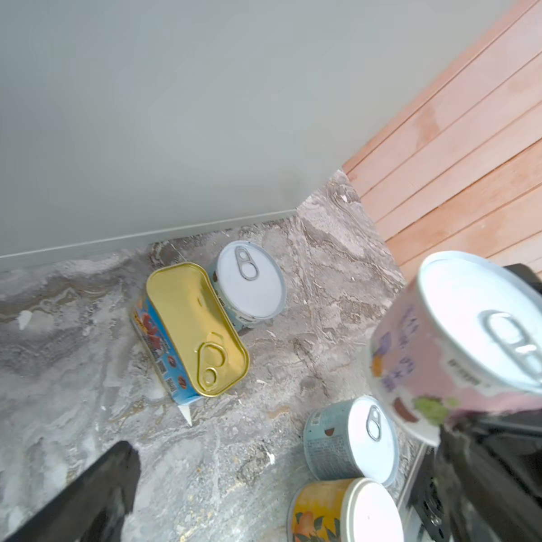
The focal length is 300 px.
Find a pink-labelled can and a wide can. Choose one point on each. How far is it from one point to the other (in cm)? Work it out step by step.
Pink-labelled can: pixel (474, 347), depth: about 12.2 cm
Wide can: pixel (348, 437), depth: about 27.6 cm
Offset in the image plane: about 11.0 cm
Depth offset = 27.6 - 12.2 = 15.4 cm
Straight-line distance = sqrt(offset in the image plane^2 + depth offset^2) = sqrt(11.0^2 + 15.4^2) = 18.9 cm
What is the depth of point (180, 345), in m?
0.224
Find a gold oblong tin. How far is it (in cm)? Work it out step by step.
Position in the image: (216, 358)
Edges: (167, 266), (229, 387)
Apparent size = sqrt((229 - 167)^2 + (387 - 266)^2) = 136 px
Physical size: about 10.1 cm
Depth = focal length * physical size / apparent size = 300 * 10.1 / 136 = 22.3 cm
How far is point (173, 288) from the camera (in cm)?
23.8
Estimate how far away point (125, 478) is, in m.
0.086
